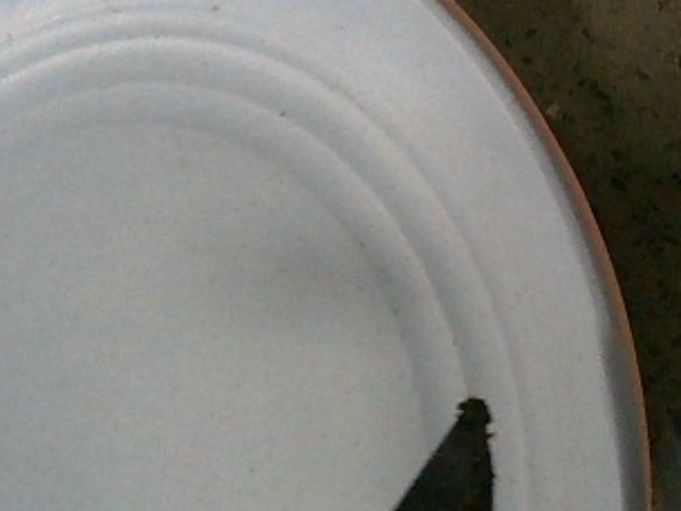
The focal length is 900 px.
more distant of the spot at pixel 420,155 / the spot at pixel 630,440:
The spot at pixel 420,155.
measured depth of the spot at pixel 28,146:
19.1 cm.
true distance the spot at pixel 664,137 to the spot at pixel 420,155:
4.5 cm.
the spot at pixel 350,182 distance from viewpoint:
15.7 cm.
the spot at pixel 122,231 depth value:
17.9 cm.
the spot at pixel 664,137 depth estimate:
15.3 cm.
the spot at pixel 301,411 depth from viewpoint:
15.8 cm.
